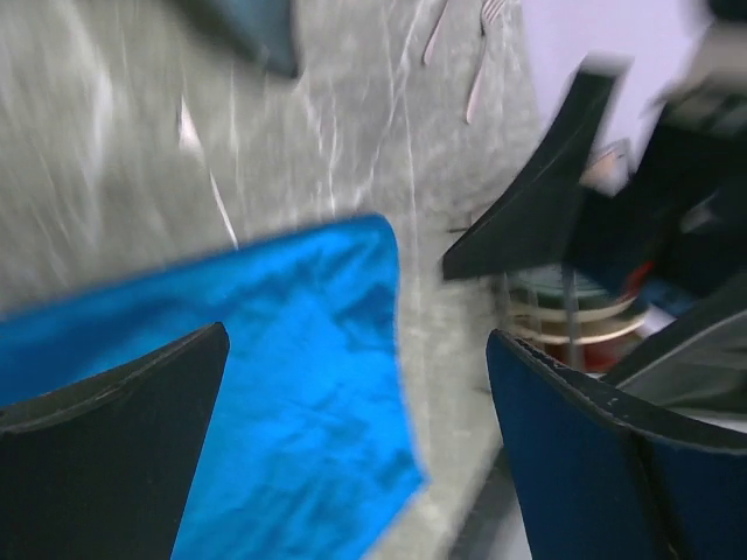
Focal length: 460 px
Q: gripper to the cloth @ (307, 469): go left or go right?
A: Left.
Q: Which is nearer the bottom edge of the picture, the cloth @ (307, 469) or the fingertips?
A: The cloth @ (307, 469).
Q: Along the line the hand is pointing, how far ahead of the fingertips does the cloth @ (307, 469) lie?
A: 1.1 centimetres.
